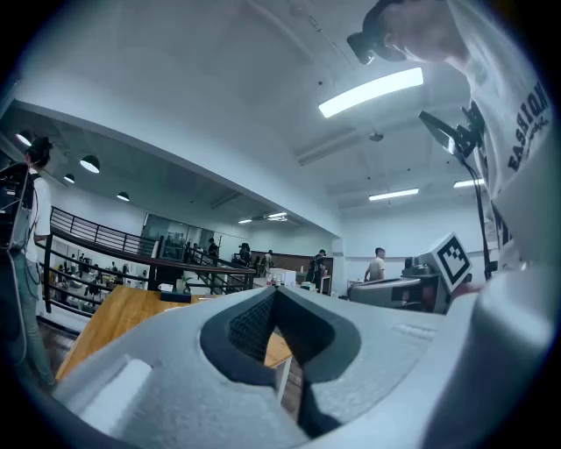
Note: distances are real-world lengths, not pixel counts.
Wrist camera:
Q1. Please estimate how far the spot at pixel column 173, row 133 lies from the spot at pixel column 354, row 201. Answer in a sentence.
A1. The distance from the spot at pixel column 173, row 133 to the spot at pixel column 354, row 201 is 4.94 meters.

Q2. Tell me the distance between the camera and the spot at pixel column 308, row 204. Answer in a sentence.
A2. The camera is separated from the spot at pixel column 308, row 204 by 3.06 meters.

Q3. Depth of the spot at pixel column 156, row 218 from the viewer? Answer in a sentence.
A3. The spot at pixel column 156, row 218 appears at a camera distance of 4.79 meters.

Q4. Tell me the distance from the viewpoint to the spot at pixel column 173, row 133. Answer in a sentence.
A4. The estimated depth of the spot at pixel column 173, row 133 from the camera is 1.16 meters.

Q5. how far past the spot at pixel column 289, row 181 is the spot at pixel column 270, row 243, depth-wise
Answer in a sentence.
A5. The depth of the spot at pixel column 270, row 243 minus the depth of the spot at pixel column 289, row 181 comes out to 3.50 meters.

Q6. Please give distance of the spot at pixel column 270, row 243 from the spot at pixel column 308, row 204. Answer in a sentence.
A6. Taking depth into account, the spot at pixel column 270, row 243 and the spot at pixel column 308, row 204 are 3.56 meters apart.

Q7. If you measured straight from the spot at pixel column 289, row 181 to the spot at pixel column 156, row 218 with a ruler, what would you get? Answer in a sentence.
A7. The spot at pixel column 289, row 181 and the spot at pixel column 156, row 218 sit about 6.24 meters from each other.

